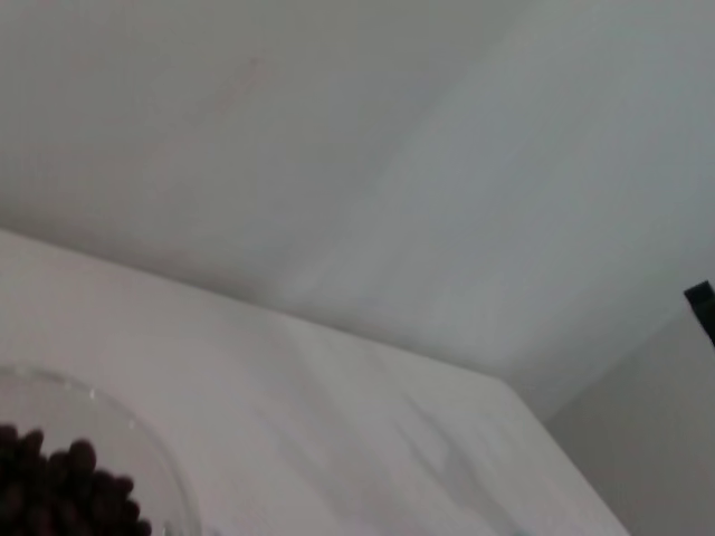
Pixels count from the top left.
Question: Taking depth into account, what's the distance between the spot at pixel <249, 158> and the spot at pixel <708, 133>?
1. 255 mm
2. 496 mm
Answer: 2. 496 mm

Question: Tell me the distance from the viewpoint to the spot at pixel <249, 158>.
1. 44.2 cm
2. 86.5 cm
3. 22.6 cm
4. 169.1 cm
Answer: 1. 44.2 cm

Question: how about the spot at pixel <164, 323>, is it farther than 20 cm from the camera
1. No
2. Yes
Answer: 2. Yes

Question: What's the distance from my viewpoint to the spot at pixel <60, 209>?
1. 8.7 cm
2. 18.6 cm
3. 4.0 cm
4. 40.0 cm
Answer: 4. 40.0 cm

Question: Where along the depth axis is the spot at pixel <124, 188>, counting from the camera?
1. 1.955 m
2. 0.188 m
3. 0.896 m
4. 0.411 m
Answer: 4. 0.411 m

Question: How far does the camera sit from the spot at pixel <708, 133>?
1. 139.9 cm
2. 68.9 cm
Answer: 2. 68.9 cm

